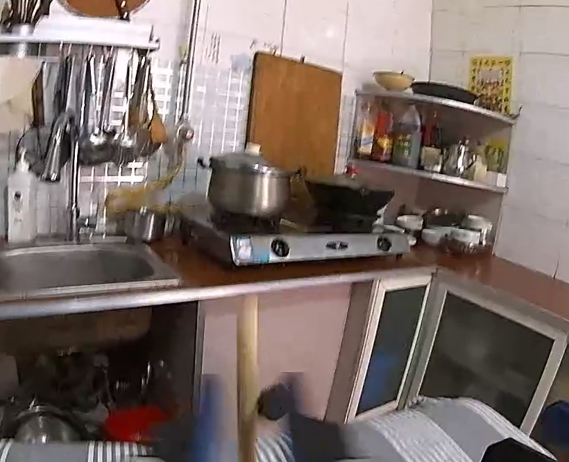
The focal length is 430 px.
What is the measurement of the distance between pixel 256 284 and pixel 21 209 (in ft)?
2.425

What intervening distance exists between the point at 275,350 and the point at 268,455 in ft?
2.523

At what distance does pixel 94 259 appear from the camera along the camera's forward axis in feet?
3.507

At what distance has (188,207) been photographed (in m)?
1.403

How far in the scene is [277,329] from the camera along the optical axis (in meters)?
1.161

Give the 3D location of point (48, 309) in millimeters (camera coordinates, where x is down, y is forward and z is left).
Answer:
(143, 728, 455)

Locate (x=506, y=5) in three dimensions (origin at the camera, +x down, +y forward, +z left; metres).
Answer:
(-1.124, 1.672, -1.086)

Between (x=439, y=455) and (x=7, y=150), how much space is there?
52.21 inches

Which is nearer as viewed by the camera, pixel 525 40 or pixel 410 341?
pixel 410 341

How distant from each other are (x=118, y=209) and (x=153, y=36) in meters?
0.590

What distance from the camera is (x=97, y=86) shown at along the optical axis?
1160mm

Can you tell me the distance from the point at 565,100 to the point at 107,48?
1772 mm

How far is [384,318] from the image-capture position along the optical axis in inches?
53.44

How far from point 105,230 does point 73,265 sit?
281 mm

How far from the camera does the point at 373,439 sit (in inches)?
18.40

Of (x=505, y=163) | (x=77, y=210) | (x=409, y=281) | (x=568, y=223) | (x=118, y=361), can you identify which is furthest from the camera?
(x=505, y=163)

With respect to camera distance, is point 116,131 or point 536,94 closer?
point 116,131

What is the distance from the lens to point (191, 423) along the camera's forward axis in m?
0.096

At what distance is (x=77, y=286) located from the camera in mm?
821

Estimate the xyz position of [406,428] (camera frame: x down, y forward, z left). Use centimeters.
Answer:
(24.8, 49.3, -16.2)

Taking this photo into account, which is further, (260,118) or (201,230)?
(260,118)

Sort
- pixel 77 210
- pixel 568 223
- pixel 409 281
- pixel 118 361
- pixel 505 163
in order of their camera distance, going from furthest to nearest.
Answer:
pixel 505 163, pixel 568 223, pixel 409 281, pixel 118 361, pixel 77 210

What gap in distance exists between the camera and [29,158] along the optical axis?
1.098m
